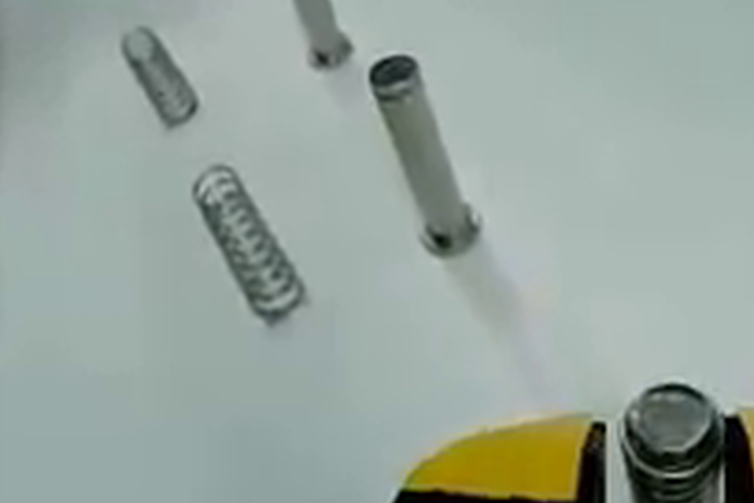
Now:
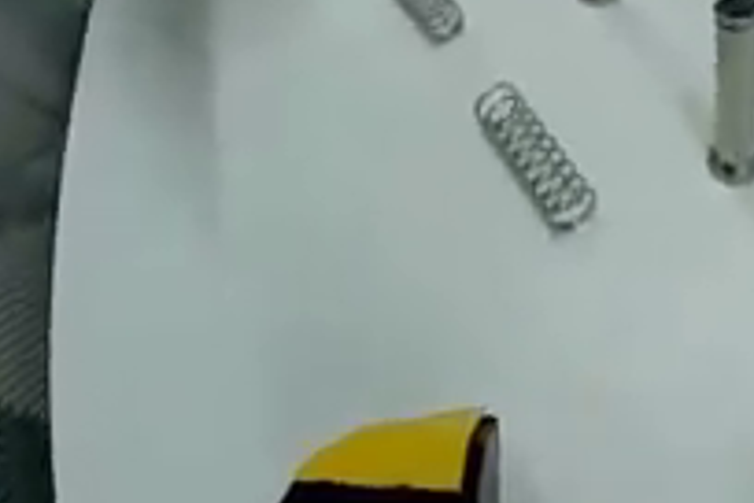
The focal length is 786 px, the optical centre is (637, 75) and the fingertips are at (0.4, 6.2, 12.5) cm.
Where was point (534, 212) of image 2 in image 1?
[248, 300]
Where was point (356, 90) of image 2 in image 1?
[100, 183]
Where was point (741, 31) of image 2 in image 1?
[401, 97]
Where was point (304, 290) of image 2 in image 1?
[55, 393]
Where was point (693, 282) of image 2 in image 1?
[398, 364]
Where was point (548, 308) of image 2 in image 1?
[264, 402]
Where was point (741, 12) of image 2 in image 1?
[398, 77]
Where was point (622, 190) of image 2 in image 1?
[333, 270]
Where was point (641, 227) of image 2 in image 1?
[350, 308]
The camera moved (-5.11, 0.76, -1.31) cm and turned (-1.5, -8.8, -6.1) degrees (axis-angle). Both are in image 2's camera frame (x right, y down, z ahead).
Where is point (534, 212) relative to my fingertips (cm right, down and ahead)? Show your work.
Match in image 1: (248, 300)
Lens distortion: too large to triangulate
Depth ≈ 21.7 cm
Right of the camera = (x - centre x) * depth / focal length = (534 - 637) * 21.7 / 786 = -2.8 cm
Down from the camera = (y - centre y) * depth / focal length = (212 - 75) * 21.7 / 786 = 3.8 cm
Offset = (right, down, depth) - fingertips = (-2.8, 3.8, 21.7) - (0.4, 6.2, 12.5) = (-3.2, -2.4, 9.2) cm
Would closing now pinch that exact spot? no
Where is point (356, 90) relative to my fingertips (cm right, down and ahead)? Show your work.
Match in image 1: (100, 183)
Lens distortion: too large to triangulate
Depth ≈ 26.0 cm
Right of the camera ≈ -9.7 cm
Down from the camera ≈ 0.5 cm
Offset = (right, down, depth) - fingertips = (-9.7, 0.5, 26.0) - (0.4, 6.2, 12.5) = (-10.1, -5.7, 13.5) cm
Would closing now pinch that exact spot? no
